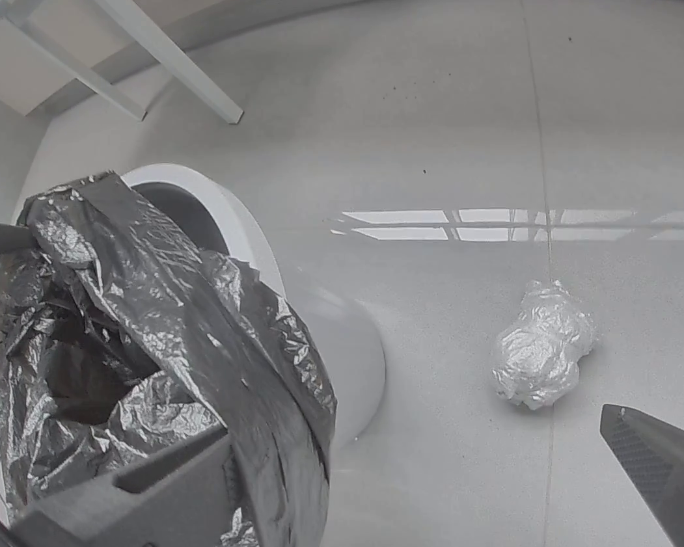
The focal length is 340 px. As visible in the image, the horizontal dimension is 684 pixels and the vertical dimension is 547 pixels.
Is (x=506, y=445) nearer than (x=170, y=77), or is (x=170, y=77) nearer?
(x=506, y=445)

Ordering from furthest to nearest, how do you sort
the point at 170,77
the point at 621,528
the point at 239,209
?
the point at 170,77 → the point at 621,528 → the point at 239,209

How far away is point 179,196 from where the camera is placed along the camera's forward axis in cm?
18.6

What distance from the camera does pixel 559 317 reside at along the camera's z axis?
0.24 m

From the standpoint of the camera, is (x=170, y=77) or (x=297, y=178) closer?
(x=297, y=178)

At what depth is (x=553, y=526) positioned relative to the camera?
248 mm

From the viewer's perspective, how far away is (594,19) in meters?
0.34

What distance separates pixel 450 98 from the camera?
0.40 m

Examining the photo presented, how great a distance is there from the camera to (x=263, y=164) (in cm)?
49.7

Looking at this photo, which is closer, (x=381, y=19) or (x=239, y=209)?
(x=239, y=209)

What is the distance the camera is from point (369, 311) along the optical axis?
37.9cm

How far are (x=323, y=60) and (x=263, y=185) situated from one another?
0.24 meters

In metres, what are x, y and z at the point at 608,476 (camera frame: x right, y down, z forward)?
(0.247, 0.213, 0.237)

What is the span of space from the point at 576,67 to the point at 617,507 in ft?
1.79

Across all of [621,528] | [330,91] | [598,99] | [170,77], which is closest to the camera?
[621,528]

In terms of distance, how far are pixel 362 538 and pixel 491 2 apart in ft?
2.55

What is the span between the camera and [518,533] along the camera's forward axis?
10.28 inches

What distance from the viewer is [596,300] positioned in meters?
0.28

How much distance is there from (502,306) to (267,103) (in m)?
0.49

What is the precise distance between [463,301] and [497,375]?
0.10 metres

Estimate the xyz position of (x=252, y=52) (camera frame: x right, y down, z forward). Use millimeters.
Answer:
(-201, -430, 603)

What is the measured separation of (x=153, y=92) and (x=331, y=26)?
0.47 metres

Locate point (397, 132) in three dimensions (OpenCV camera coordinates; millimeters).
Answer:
(69, -187, 418)
